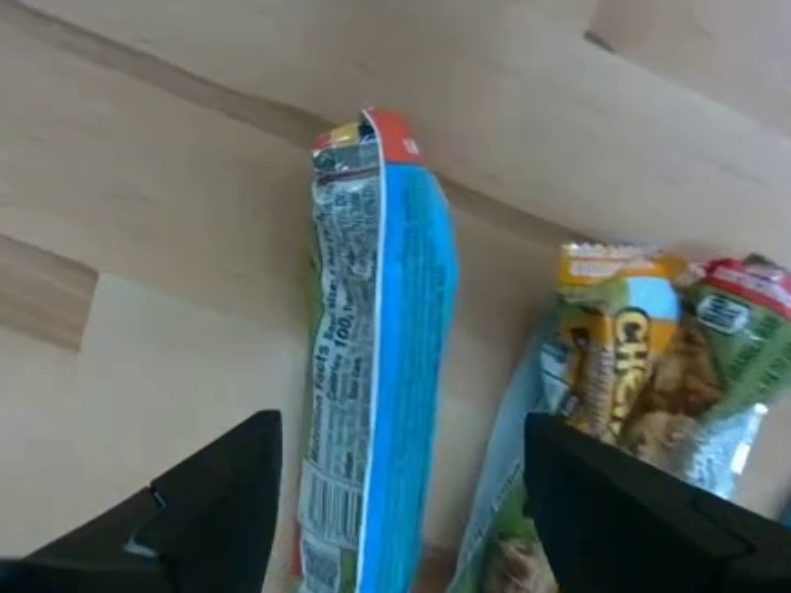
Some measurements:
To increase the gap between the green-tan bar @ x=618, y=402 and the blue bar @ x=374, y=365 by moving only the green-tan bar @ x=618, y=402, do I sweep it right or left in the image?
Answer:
right
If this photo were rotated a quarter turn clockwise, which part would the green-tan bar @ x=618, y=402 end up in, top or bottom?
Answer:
bottom
